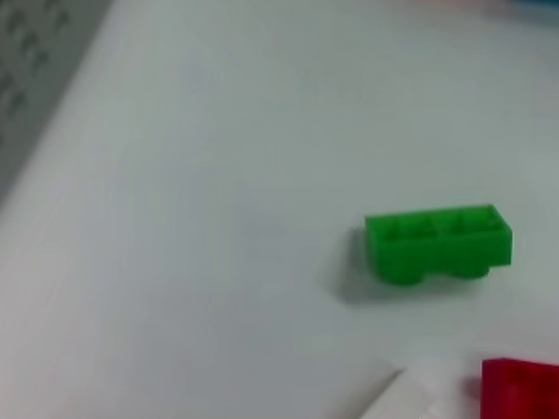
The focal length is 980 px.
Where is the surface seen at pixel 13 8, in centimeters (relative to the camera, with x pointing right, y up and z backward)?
(-5.0, 3.8, -18.3)

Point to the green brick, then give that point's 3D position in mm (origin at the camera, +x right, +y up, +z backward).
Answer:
[437, 244], at (36, -8, -224)

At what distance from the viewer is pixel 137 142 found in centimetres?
24.4

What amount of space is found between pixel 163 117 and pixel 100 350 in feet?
0.195

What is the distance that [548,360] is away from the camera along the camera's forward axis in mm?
234

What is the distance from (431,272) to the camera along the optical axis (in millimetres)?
227

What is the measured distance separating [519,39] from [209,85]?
0.082 metres

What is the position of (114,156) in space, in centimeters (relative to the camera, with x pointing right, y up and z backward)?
(-4.1, 1.3, -24.3)

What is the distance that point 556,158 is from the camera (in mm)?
246

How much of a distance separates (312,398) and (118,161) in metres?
0.075

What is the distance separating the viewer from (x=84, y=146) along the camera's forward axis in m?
0.243

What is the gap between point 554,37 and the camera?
10.00 inches

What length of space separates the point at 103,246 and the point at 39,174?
0.025m

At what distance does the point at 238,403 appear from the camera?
0.229m

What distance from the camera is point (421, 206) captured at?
0.794 feet
